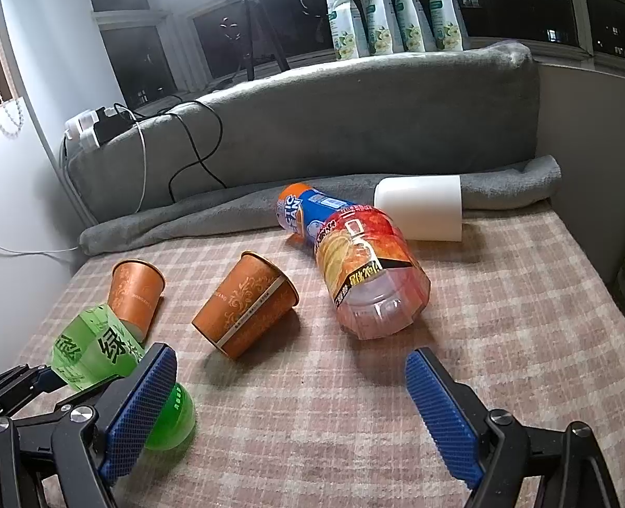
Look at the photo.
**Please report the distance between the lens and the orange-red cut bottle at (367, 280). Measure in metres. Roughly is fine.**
0.22 m

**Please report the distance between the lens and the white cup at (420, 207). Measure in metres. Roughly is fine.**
0.32 m

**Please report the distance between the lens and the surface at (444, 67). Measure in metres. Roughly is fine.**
0.33 m

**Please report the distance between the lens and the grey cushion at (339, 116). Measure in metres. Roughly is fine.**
0.40 m

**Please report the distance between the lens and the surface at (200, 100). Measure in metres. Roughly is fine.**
0.42 m

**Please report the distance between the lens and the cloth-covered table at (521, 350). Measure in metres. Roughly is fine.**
0.21 m

